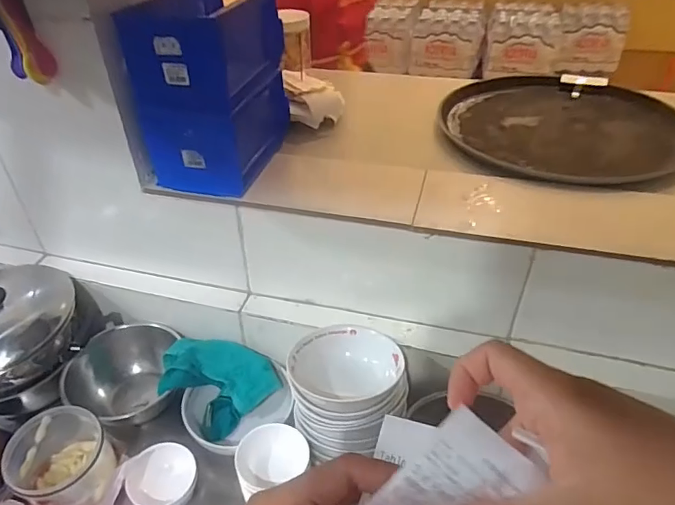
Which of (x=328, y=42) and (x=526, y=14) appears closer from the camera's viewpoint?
(x=328, y=42)

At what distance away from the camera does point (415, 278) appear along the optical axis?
2.324ft

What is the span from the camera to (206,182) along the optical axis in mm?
692

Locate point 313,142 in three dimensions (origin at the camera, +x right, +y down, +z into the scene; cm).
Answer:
(-4.0, -18.2, 83.0)

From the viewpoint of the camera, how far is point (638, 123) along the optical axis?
82.8cm

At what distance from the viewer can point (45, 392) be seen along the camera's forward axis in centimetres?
76.6

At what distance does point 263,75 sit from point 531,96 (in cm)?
52.7

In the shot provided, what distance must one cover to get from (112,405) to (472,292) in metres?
0.592

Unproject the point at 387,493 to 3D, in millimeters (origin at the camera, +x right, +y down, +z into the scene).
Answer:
(25, 119, 241)

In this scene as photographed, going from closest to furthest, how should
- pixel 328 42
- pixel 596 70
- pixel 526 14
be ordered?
1. pixel 328 42
2. pixel 526 14
3. pixel 596 70

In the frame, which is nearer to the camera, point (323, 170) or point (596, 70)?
point (323, 170)

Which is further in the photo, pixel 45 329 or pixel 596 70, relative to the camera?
pixel 596 70

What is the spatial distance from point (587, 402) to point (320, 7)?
1375mm

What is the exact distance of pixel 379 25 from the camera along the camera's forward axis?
2.065 meters

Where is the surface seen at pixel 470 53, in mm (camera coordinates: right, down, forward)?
(527, -791, 2038)

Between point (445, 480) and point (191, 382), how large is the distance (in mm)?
597

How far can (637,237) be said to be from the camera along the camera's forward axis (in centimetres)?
66.3

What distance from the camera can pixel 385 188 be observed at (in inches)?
27.79

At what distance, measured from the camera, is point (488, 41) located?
2.066 metres

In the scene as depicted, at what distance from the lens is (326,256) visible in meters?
0.711

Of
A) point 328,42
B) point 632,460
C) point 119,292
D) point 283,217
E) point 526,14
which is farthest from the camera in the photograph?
point 526,14

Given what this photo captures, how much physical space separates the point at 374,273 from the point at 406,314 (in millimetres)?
78

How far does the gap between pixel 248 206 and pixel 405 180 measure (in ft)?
0.735
